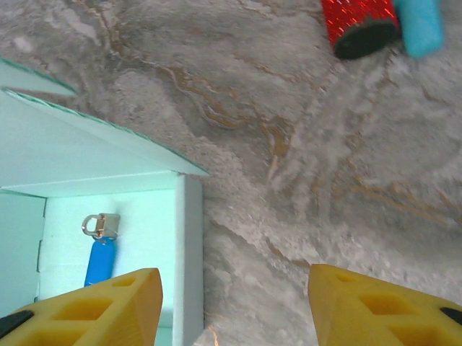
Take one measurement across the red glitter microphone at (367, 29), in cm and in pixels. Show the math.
True size ≈ 4.1 cm
Edge pixels: (328, 29), (398, 29)
Apparent size = 398 - 328 = 70 px
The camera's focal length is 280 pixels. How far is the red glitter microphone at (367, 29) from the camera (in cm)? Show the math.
Distance = focal length · true size / apparent size = 280 · 4.1 / 70 = 16.4 cm
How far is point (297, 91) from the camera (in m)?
0.203
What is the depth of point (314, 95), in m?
0.199
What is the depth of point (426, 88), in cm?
17.9
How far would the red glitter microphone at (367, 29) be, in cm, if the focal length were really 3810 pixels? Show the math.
Distance = focal length · true size / apparent size = 3810 · 4.1 / 70 = 223.2 cm
